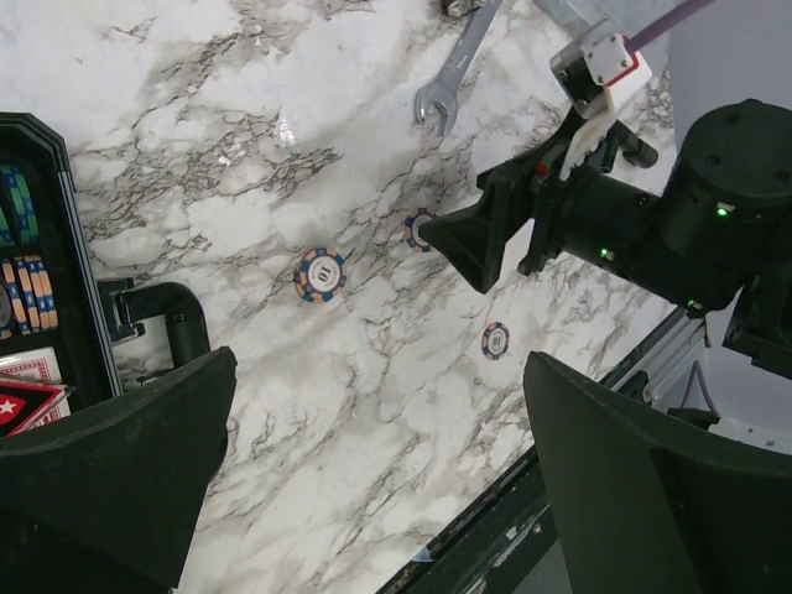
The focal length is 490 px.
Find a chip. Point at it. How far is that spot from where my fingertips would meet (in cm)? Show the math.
Where the fingertips would meet: at (378, 364), depth: about 14.9 cm
Chip: at (319, 279), depth: about 37.4 cm
Forward = object depth - fingertip depth = 37.4 - 14.9 = 22.5 cm
Right of the fingertips: about -5.5 cm
Down from the fingertips: about -3.7 cm
Distance = sqrt(forward^2 + right^2 + down^2) = sqrt(22.5^2 + (-5.5)^2 + (-3.7)^2) = 23.5 cm
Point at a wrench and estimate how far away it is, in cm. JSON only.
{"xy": [438, 93], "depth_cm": 42.4}
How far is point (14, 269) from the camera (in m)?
0.238
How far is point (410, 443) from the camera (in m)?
0.455
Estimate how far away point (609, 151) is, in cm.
57.8
